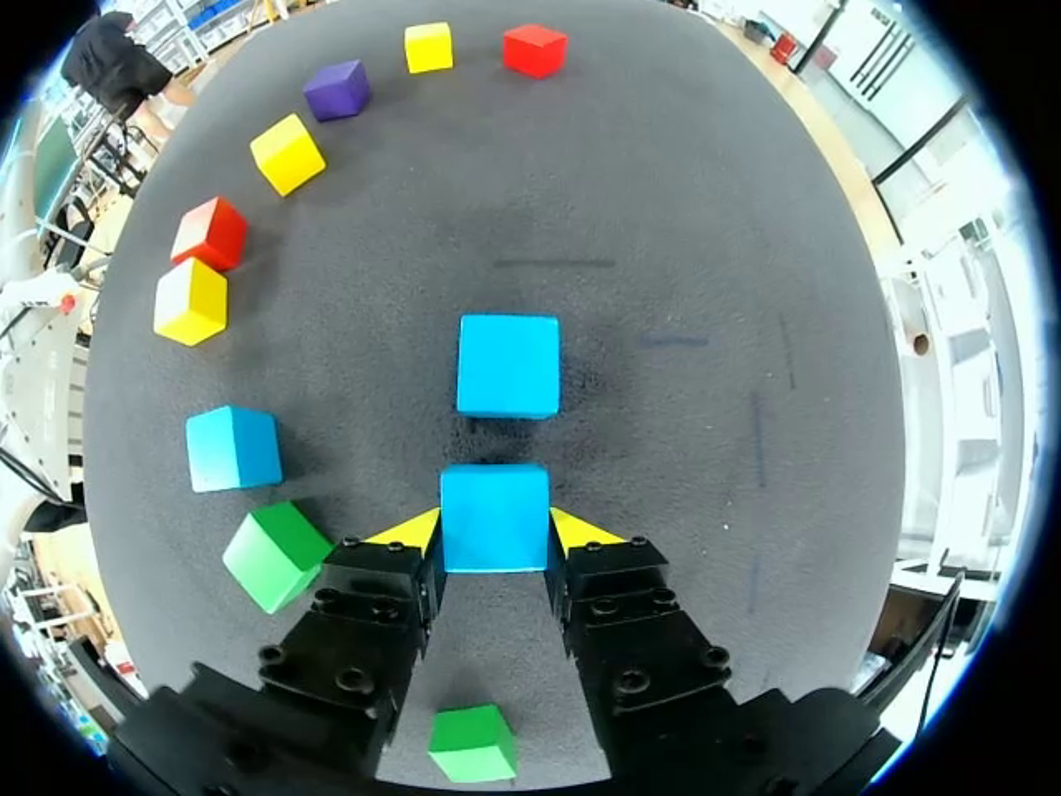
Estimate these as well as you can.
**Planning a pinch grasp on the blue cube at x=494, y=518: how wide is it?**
around 3.0 centimeters

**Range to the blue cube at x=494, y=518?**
around 9.0 centimeters

